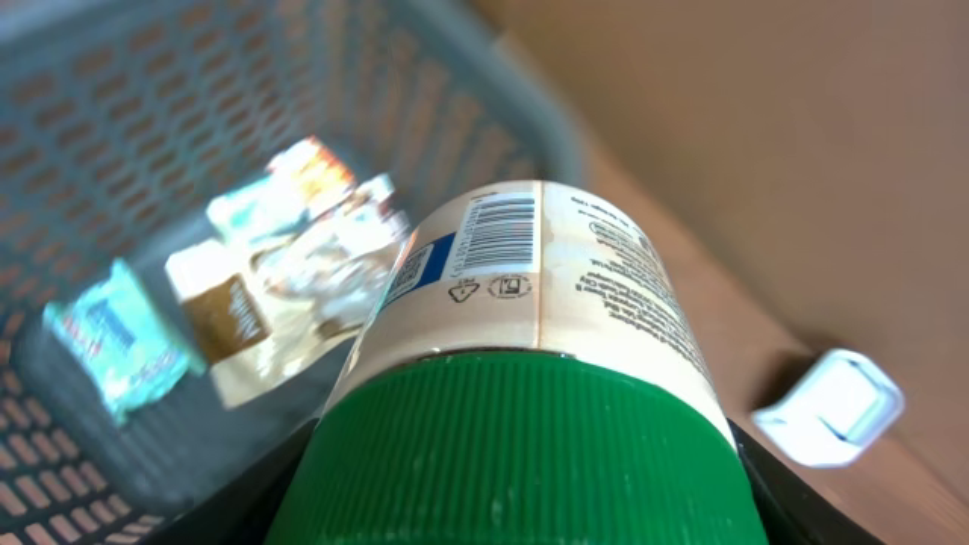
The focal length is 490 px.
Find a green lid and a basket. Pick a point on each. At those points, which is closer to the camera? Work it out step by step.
Green lid: at (489, 447), depth: about 5.2 cm
Basket: at (159, 91), depth: about 35.5 cm
Comparison: 5.2 < 35.5
Answer: green lid
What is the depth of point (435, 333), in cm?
6.8
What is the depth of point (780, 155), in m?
0.529
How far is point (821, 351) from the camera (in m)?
0.660
